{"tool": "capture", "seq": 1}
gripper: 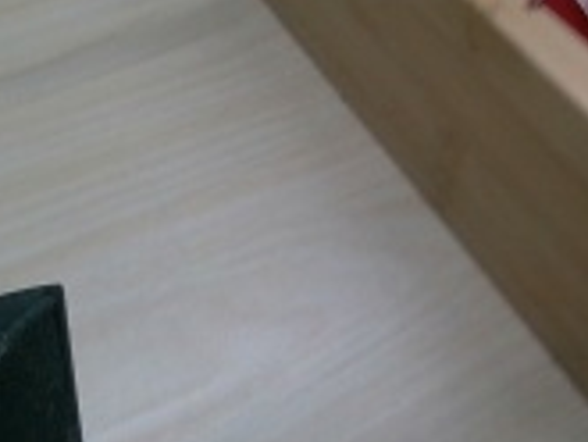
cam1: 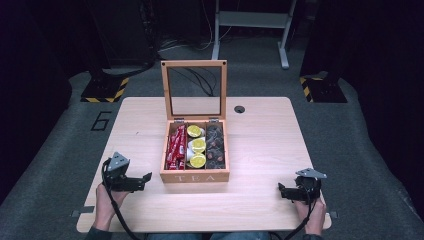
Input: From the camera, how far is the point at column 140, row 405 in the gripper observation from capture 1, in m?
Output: 0.194 metres
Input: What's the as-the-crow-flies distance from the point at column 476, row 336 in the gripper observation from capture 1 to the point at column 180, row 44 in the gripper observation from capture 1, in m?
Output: 0.150 metres
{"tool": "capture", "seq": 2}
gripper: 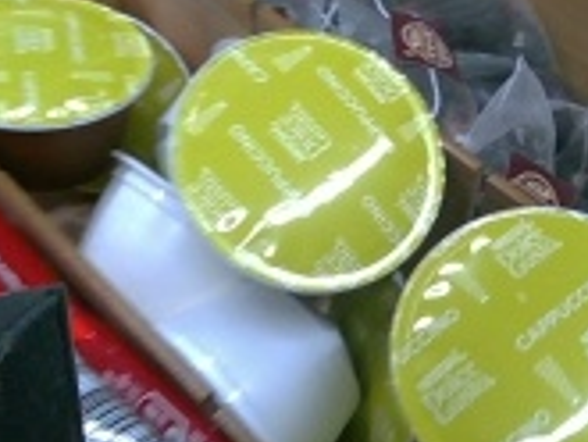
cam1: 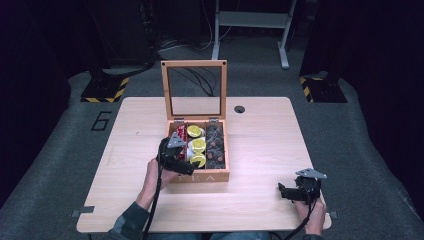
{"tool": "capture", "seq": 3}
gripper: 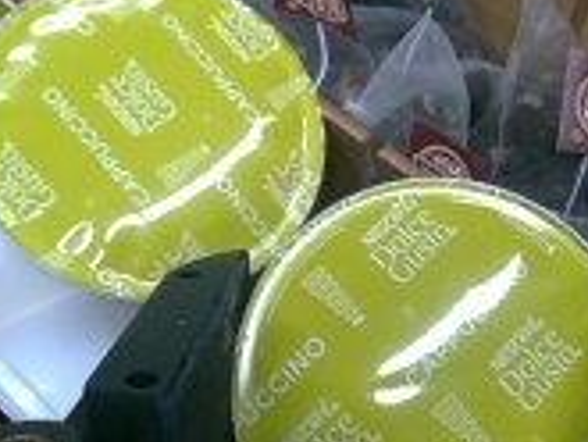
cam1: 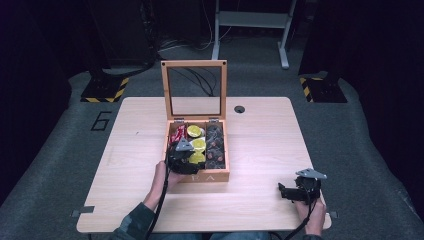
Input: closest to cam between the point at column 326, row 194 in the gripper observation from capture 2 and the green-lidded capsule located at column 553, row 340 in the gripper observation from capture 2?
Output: the green-lidded capsule located at column 553, row 340 in the gripper observation from capture 2
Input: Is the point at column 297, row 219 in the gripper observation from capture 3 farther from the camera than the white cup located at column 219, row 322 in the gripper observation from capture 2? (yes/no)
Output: no
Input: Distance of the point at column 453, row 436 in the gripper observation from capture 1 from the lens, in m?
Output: 0.181 metres
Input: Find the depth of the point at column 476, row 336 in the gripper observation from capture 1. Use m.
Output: 0.197 metres
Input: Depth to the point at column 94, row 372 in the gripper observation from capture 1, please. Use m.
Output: 0.200 metres
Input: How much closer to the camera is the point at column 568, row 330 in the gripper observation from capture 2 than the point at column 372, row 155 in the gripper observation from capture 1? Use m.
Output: 0.117 metres
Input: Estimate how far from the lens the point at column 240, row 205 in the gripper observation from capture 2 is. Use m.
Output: 0.145 metres
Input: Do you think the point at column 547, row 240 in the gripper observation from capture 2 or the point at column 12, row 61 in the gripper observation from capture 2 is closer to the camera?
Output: the point at column 547, row 240 in the gripper observation from capture 2
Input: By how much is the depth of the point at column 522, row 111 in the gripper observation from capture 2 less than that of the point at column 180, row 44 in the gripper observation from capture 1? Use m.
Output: 0.105 metres
